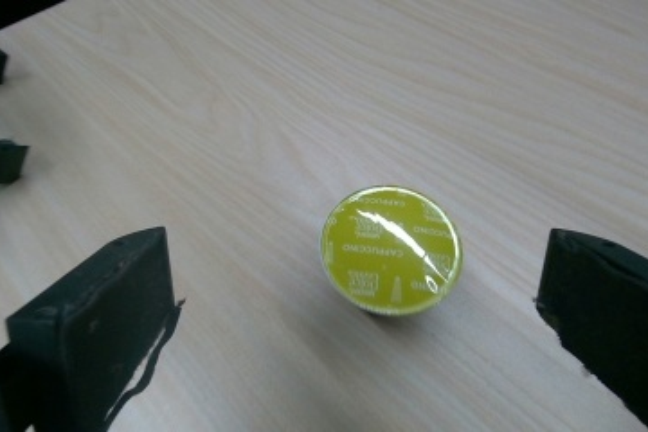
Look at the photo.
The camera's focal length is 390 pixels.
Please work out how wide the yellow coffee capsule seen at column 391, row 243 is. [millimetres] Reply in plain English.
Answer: The true width of the yellow coffee capsule seen at column 391, row 243 is 49 mm.
